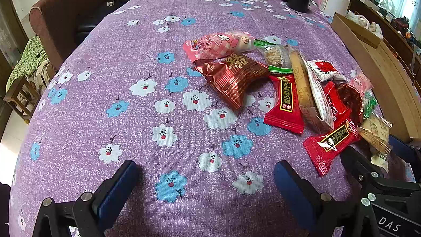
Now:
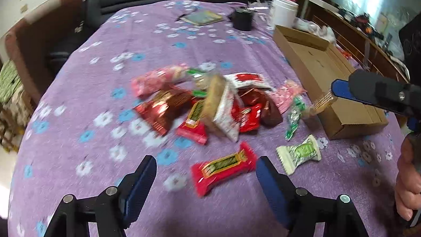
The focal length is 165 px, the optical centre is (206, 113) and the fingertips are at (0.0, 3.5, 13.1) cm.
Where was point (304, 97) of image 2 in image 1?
[372, 93]
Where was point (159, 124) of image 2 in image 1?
[233, 98]
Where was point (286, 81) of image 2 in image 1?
[354, 71]
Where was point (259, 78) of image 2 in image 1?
[334, 67]
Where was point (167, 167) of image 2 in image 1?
[237, 158]
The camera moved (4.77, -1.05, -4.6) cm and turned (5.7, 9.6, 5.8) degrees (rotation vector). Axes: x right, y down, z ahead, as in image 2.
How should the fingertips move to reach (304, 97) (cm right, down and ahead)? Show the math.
In image 1: (372, 93)
Lens distortion: too large to triangulate
Estimated depth ~ 24.5 cm
Right of the camera ~ 17.0 cm
Down from the camera ~ -2.9 cm
From the fingertips = (right, down, depth) - fingertips = (17.0, -2.9, 24.5) - (0.0, 3.5, 13.1) = (17.0, -6.4, 11.4) cm
Between the fingers? no
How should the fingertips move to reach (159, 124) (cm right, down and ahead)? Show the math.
In image 1: (233, 98)
Lens distortion: small
With the camera's turn undone = (233, 98) rotated by (-5.7, -9.6, -5.8) degrees = (204, 113)
Parallax in x = 204 - 159 = 45 px
Pixels from centre = 204 - 206 = -2 px
Depth = (focal length * move right - pixels from centre * move ahead) / parallax = (165 * 4.77 - (-2) * (-4.6)) / 45 = (787.05 - 9.2) / 45 = 777.85 / 45 = 17.3 cm
Right of the camera = (x - centre x) * depth / focal length = (159 - 206) * 17.3 / 165 = -4.9 cm
Down from the camera = (y - centre y) * depth / focal length = (124 - 113) * 17.3 / 165 = 1.2 cm
From the fingertips = (right, down, depth) - fingertips = (-4.9, 1.2, 17.3) - (0.0, 3.5, 13.1) = (-4.9, -2.3, 4.2) cm
Between the fingers? no
